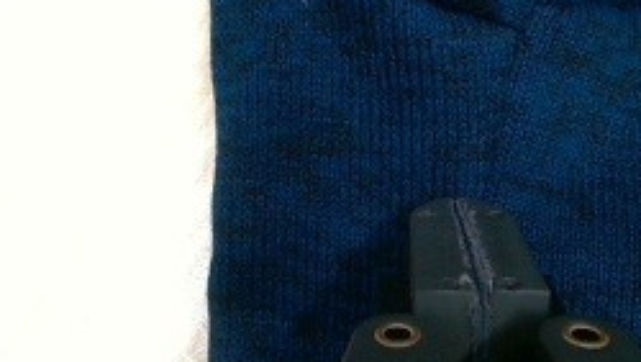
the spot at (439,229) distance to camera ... 91 millimeters
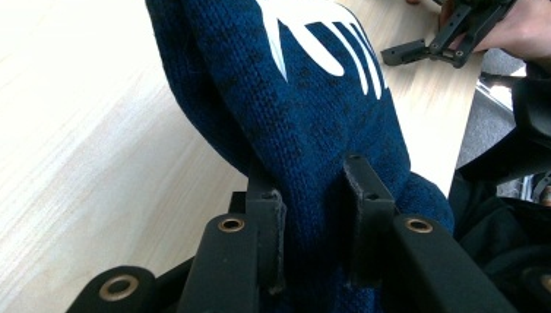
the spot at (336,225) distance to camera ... 93 millimeters
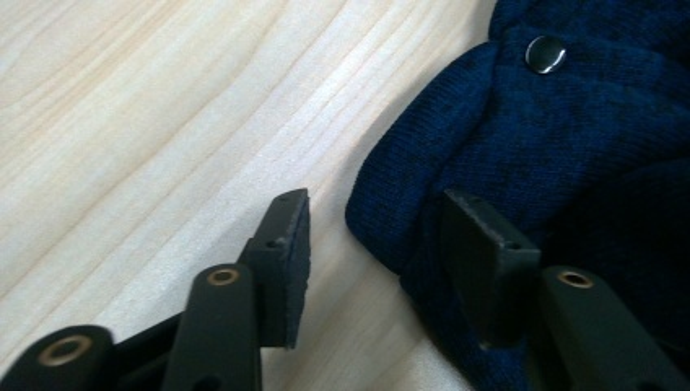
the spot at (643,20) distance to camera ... 122 millimeters
